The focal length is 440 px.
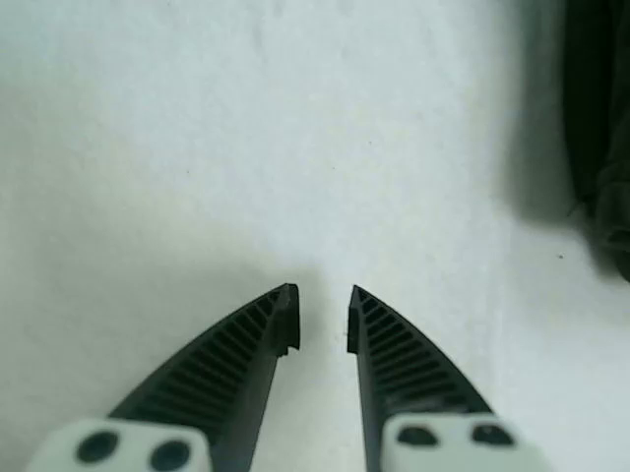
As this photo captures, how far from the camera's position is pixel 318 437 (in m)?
0.132

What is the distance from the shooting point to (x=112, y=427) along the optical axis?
0.071m

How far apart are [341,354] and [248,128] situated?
0.246 ft

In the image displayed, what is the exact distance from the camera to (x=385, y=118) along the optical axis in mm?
141

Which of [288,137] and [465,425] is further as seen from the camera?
[288,137]

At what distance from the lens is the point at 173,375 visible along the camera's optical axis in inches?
3.49

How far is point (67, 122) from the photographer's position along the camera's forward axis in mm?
132

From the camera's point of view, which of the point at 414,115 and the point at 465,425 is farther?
the point at 414,115

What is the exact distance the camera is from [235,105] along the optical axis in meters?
0.137

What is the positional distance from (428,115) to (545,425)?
0.340ft

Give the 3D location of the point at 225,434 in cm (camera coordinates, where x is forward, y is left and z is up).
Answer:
(7.7, 1.7, -3.4)

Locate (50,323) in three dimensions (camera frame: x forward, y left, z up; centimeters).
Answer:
(12.7, 7.8, -2.5)

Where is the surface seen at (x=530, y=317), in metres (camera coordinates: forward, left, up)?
(0.140, -0.065, -0.025)

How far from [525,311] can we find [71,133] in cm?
14.9

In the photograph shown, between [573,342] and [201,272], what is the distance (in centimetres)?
11.8

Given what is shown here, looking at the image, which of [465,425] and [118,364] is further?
[118,364]

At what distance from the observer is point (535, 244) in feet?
0.467

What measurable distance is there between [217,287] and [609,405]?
0.128m

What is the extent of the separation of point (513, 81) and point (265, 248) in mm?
97

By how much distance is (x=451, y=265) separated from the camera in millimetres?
139

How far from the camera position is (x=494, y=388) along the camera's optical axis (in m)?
0.138
